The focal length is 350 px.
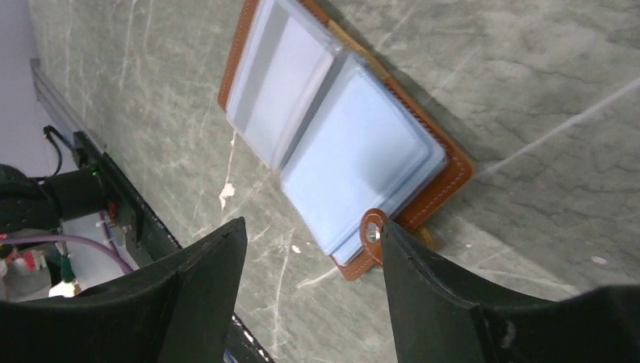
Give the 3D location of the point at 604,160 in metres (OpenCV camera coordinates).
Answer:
(0.099, -0.007, 0.119)

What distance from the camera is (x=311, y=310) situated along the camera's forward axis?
0.843 ft

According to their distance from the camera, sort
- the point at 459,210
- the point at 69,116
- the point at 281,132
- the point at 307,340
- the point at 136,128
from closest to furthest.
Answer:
the point at 459,210 → the point at 281,132 → the point at 307,340 → the point at 136,128 → the point at 69,116

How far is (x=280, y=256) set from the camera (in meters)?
0.27

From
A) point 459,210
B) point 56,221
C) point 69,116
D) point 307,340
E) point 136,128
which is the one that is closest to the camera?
point 459,210

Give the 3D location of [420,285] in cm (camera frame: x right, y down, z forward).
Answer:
(2.5, 2.6, 8.7)

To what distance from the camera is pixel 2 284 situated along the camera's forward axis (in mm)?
1220

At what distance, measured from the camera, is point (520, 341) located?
0.05m

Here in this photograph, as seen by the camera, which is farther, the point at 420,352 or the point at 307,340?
the point at 307,340

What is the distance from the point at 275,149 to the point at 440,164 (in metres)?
0.11

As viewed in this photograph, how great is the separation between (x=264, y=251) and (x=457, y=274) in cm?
21.0

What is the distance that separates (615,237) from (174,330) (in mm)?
147

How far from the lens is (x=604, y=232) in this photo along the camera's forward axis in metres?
0.12

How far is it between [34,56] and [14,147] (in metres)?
0.18

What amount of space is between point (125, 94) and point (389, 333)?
35.5 centimetres

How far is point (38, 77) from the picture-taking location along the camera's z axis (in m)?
0.59

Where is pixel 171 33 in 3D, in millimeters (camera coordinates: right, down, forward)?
(-120, -119, 283)

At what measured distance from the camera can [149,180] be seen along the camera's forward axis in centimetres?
39.9

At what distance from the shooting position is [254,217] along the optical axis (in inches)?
10.81

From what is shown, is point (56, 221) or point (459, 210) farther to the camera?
point (56, 221)

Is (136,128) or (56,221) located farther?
(56,221)

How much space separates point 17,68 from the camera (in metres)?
0.57

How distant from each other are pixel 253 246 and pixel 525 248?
7.97 inches
